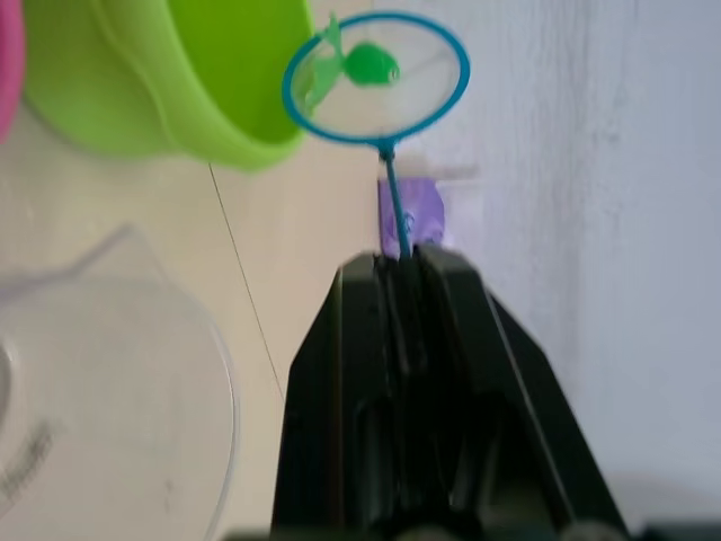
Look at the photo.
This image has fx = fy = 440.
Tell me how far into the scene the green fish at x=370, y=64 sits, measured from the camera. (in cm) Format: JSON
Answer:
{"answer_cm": 15.4}
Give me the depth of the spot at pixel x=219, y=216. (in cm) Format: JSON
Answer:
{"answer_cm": 27.6}
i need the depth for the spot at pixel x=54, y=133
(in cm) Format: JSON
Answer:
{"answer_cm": 17.2}
